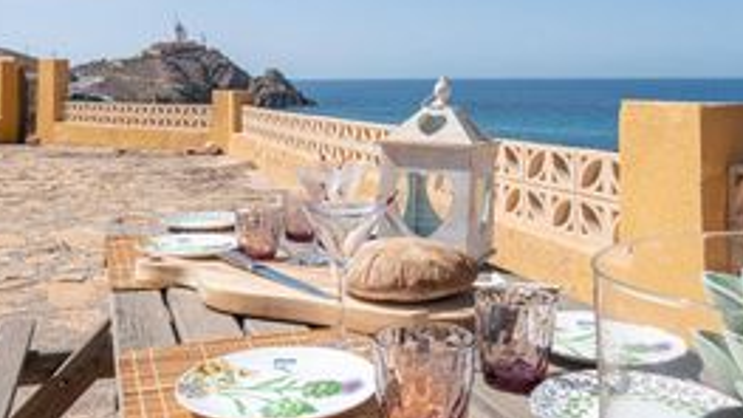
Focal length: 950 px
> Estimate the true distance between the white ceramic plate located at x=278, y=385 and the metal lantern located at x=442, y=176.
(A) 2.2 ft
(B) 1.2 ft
(A) 2.2 ft
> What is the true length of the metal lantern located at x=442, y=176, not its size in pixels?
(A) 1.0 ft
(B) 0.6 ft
(A) 1.0 ft
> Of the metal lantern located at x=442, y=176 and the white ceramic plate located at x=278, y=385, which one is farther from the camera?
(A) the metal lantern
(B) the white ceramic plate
(A) the metal lantern
